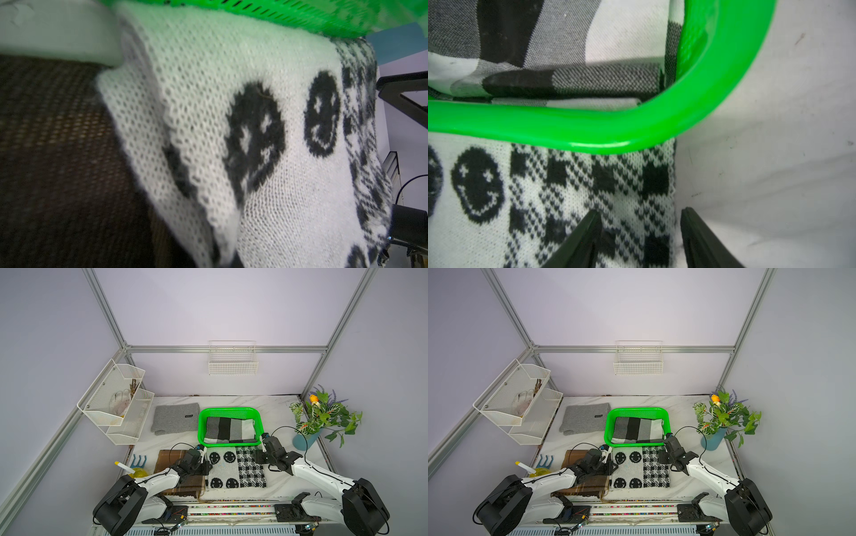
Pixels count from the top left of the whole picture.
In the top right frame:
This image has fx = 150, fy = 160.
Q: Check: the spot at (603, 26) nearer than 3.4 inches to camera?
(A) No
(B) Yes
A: (A)
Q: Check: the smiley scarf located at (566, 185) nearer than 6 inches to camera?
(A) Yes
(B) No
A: (A)
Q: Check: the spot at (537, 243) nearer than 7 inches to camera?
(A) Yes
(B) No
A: (A)
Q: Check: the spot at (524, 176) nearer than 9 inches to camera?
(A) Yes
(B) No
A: (A)
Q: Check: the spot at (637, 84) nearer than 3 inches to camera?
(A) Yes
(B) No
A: (B)
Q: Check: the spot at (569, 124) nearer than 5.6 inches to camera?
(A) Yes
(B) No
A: (A)
